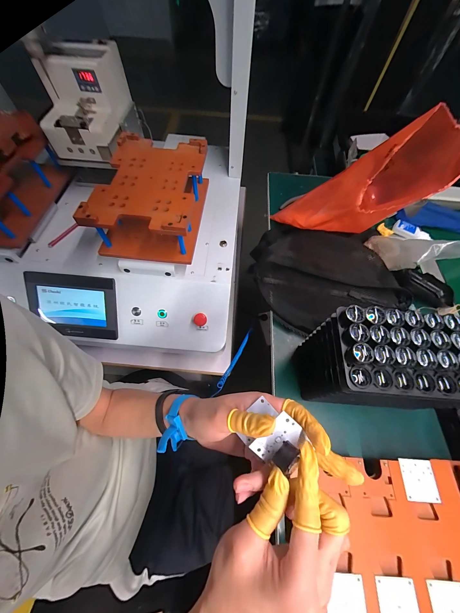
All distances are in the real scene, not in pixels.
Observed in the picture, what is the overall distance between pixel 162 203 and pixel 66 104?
0.315m

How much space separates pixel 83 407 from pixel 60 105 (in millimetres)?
606

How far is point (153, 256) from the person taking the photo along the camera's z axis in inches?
18.42

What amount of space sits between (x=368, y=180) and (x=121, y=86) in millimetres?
562

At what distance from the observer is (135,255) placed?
468 millimetres

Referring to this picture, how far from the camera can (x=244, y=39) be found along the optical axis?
47.0 cm

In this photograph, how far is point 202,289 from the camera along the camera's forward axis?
0.504m

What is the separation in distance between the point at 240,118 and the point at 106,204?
39.9cm

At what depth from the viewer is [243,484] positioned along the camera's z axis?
0.620ft

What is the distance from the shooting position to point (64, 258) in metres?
0.521

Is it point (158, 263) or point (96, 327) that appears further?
point (96, 327)

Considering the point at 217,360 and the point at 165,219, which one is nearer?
the point at 165,219

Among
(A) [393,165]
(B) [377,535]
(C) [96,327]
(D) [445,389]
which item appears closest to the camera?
(D) [445,389]

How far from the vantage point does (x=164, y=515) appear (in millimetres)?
422

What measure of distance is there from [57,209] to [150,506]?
27.75 inches

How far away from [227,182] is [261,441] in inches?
26.00

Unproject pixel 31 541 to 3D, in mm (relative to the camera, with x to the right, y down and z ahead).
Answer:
(-215, 254, 245)

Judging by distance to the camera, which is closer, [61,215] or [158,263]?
[158,263]

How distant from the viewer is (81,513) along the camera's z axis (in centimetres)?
32.8

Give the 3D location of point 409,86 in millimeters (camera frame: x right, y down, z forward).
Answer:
(941, -1150, 1189)

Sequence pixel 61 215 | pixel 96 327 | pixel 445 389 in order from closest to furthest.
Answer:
1. pixel 445 389
2. pixel 96 327
3. pixel 61 215

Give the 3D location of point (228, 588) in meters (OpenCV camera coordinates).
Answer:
(-0.001, 0.202, 0.162)

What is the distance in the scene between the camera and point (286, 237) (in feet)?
1.628
